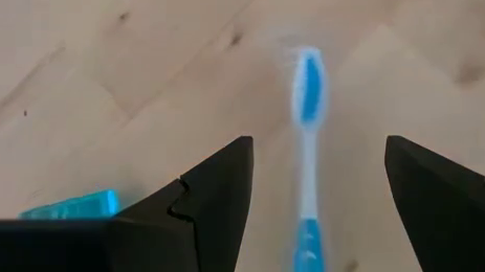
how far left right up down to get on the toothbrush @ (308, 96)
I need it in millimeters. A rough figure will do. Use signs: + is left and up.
(+1, +5)
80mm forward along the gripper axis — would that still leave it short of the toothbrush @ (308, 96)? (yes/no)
no
